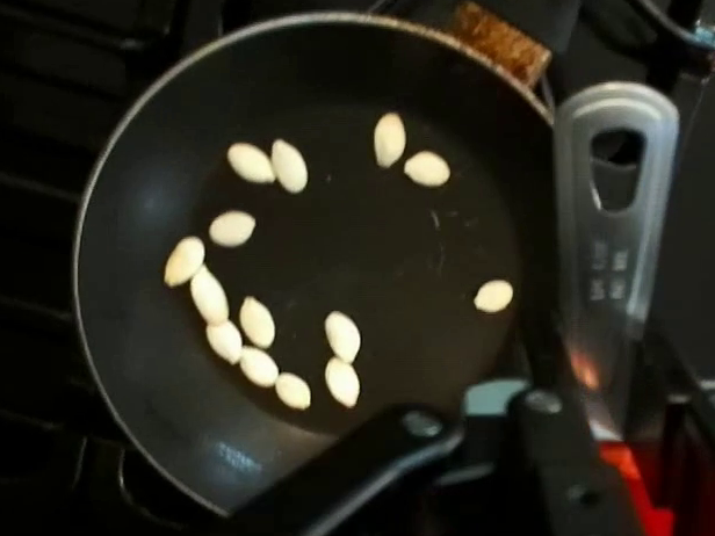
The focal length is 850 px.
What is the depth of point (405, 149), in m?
0.348
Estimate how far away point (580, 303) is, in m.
0.155
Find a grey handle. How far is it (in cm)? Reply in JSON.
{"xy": [605, 237], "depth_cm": 15.0}
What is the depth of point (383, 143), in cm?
34.7
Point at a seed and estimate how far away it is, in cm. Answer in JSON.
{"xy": [187, 256], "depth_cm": 35.9}
